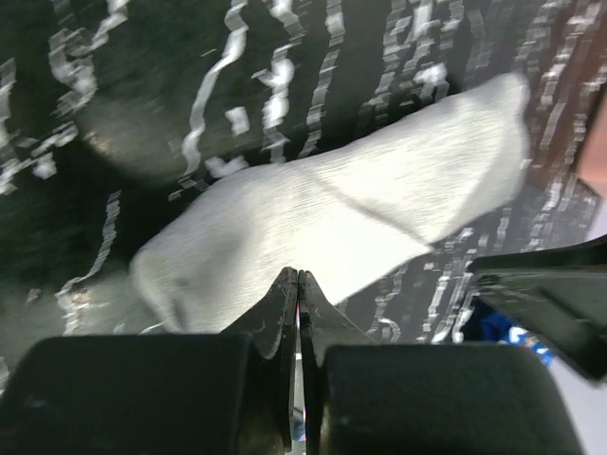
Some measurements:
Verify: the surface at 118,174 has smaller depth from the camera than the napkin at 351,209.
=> yes
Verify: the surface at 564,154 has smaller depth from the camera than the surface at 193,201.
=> no
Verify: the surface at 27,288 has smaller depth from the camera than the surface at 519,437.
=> no
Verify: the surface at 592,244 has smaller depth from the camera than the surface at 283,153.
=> no
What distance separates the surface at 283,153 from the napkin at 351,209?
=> about 1.8 in
